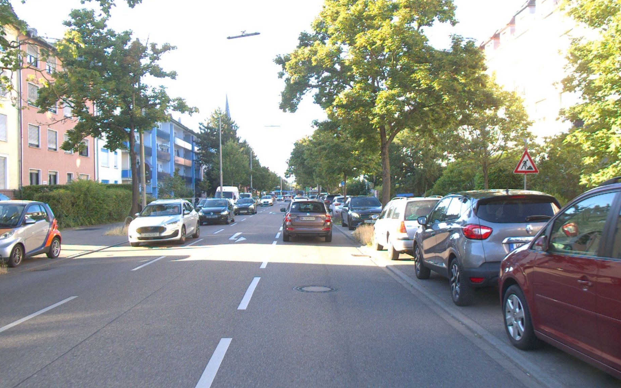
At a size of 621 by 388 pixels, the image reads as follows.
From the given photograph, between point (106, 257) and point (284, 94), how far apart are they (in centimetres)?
774

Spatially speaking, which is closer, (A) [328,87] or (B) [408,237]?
(B) [408,237]

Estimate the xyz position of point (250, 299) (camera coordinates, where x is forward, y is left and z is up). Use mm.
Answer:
(8275, 908, -1521)

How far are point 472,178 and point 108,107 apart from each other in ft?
72.0

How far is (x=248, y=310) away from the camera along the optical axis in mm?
7418

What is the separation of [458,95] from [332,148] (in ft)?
52.4

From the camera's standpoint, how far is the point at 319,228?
58.8 ft

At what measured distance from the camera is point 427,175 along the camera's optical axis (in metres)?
40.3

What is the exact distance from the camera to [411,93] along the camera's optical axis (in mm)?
16576

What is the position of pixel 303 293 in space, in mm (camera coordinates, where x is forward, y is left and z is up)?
(8857, 119, -1536)

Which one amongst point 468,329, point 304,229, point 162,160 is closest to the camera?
point 468,329

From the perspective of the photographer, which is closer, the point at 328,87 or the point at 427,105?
the point at 427,105

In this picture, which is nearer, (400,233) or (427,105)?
(400,233)

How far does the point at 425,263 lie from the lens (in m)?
10.0

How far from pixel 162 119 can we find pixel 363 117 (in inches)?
441

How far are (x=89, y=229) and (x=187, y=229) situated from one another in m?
10.9

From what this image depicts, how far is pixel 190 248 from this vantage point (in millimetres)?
17172

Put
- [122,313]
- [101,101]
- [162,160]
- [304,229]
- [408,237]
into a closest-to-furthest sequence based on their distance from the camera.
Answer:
[122,313] < [408,237] < [304,229] < [101,101] < [162,160]

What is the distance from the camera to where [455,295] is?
8094mm

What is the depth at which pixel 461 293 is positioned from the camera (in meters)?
7.60

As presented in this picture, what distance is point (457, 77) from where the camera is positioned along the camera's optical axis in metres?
17.3

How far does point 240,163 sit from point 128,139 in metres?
35.4

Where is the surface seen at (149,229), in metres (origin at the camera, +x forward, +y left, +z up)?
(18.39, 5.44, -1.13)
